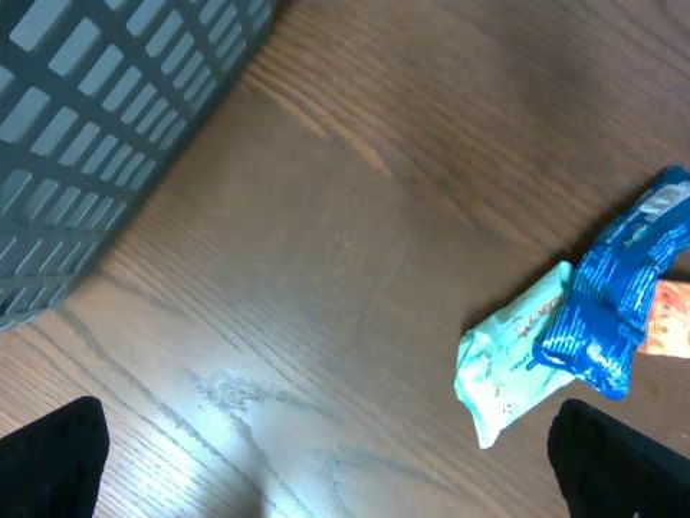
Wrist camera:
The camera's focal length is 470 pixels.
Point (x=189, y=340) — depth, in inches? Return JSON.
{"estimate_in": 14.5}

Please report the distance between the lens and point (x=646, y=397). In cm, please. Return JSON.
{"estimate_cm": 36.2}

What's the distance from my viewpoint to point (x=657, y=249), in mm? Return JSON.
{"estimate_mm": 325}

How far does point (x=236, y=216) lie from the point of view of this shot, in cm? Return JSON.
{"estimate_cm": 37.5}

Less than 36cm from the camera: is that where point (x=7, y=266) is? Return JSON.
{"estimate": true}

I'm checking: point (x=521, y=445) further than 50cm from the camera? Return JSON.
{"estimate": false}

